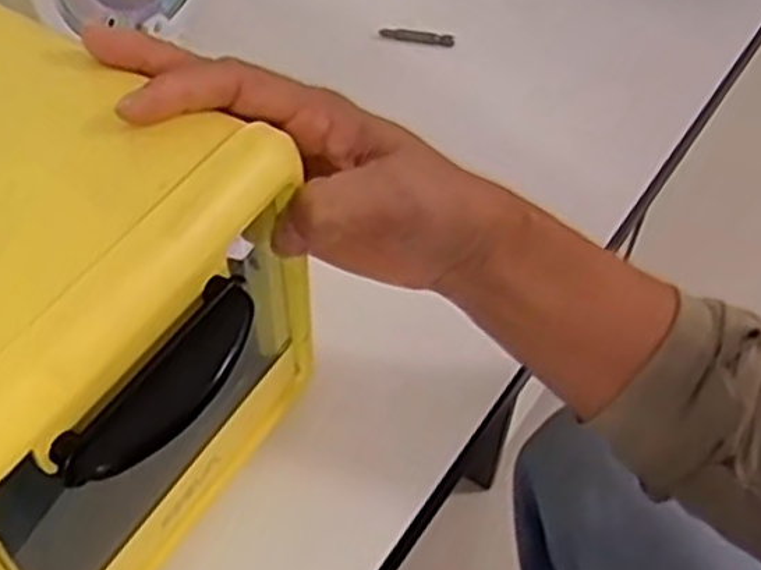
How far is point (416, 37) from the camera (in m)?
0.59
